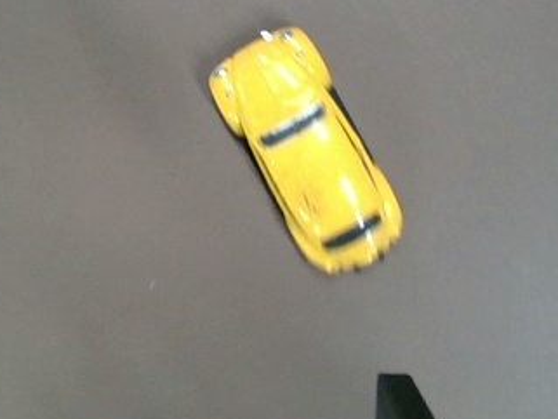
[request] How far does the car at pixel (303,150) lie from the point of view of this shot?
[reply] 0.27 m
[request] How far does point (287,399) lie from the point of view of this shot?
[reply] 0.32 m
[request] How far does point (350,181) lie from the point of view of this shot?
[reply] 0.27 m
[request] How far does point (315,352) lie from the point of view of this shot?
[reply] 0.31 m
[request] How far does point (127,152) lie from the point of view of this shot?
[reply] 0.29 m
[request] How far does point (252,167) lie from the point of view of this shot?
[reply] 0.30 m
